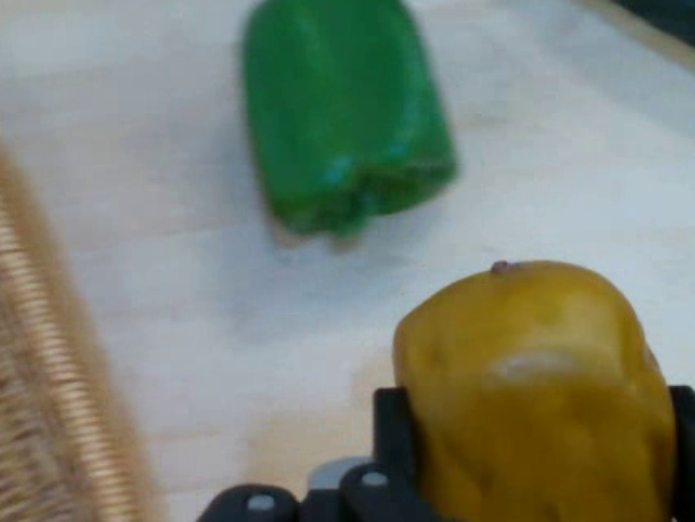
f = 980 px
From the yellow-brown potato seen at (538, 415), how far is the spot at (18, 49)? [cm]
The distance is about 29.8cm.

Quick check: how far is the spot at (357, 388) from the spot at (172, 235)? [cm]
It comes to 8.9cm.

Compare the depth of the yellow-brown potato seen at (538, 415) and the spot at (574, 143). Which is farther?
The spot at (574, 143), by depth.

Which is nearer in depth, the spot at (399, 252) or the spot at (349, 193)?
Closer: the spot at (349, 193)

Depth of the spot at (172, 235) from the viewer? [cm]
Approximately 36.3cm.

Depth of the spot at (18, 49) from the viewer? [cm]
It's 38.4cm away.

